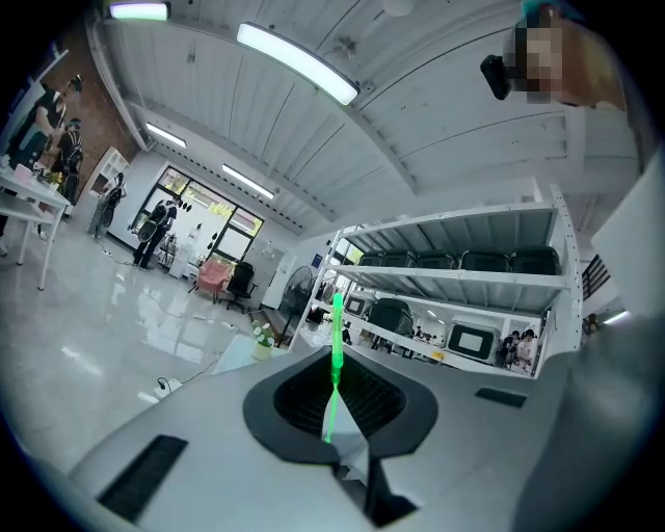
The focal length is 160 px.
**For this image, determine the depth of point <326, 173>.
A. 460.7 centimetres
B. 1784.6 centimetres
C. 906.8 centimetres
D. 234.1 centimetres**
D. 234.1 centimetres

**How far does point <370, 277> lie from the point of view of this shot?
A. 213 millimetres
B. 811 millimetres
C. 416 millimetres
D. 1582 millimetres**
D. 1582 millimetres

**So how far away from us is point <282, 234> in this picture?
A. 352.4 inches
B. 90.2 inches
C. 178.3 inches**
C. 178.3 inches

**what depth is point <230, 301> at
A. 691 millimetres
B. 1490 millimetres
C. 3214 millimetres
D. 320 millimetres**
C. 3214 millimetres

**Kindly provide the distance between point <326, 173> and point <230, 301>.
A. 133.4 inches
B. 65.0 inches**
A. 133.4 inches

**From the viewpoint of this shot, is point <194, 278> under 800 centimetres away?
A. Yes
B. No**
A. Yes

